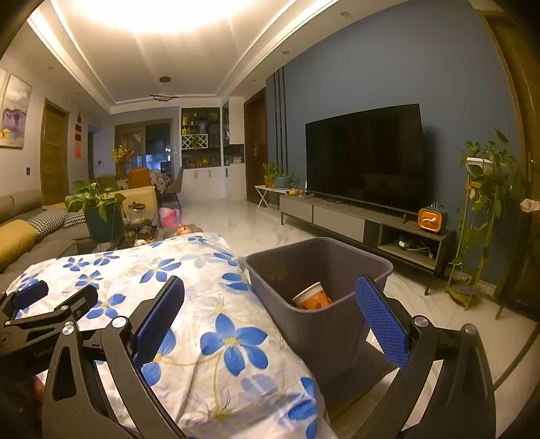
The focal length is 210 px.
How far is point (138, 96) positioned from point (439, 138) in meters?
5.309

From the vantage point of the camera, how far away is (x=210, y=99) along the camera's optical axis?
4531 millimetres

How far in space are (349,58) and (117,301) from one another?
8.518 feet

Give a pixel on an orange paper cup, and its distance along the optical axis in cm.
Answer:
(312,297), 40.2 cm

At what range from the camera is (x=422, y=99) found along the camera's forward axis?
1111 millimetres

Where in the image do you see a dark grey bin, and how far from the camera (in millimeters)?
[314,267], 522 millimeters

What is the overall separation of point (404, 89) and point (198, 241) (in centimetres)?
190.2

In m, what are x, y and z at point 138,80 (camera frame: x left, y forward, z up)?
(2.486, 2.678, 2.670)

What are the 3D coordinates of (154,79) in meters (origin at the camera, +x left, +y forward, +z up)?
(2.214, 2.850, 2.724)

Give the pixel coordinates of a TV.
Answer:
(364, 158)

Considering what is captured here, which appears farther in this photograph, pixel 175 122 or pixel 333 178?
pixel 175 122

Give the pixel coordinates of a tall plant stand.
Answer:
(476, 230)

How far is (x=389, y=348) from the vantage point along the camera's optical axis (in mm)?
69

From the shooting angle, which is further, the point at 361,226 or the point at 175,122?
the point at 175,122

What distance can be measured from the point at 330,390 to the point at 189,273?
1.355 feet

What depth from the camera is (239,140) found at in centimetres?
458.8

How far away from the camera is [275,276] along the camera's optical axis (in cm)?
47.9

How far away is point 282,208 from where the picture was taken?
2.637 metres

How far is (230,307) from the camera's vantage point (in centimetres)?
32.2

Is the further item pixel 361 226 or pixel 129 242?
pixel 361 226

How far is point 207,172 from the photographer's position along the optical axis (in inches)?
196.56

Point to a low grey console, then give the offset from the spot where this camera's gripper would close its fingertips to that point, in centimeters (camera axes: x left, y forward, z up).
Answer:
[354,219], offset (-68.2, 146.3, 5.1)
